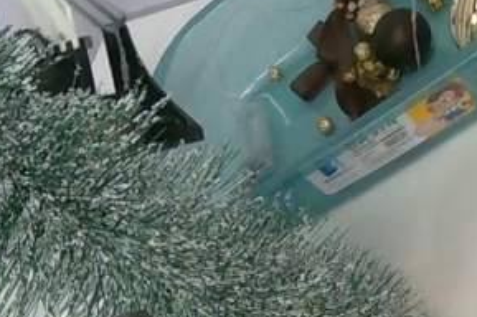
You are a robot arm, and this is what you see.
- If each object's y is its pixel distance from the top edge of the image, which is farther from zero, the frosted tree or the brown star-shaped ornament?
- The frosted tree
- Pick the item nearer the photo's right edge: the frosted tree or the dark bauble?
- The dark bauble
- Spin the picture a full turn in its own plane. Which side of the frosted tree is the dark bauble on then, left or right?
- Right
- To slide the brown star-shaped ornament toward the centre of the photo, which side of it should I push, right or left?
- Right
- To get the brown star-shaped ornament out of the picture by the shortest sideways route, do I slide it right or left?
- Right
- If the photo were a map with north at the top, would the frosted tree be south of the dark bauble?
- Yes
